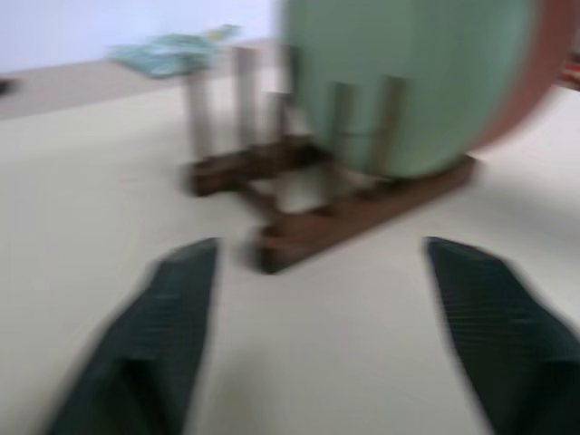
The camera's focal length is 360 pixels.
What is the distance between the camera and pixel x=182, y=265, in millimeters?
79 mm

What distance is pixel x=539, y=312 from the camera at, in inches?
2.6 in

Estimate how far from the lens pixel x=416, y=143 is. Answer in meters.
0.216 m

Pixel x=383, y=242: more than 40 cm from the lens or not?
no

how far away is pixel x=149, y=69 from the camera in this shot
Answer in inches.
20.4 in

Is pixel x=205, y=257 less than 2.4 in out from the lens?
no

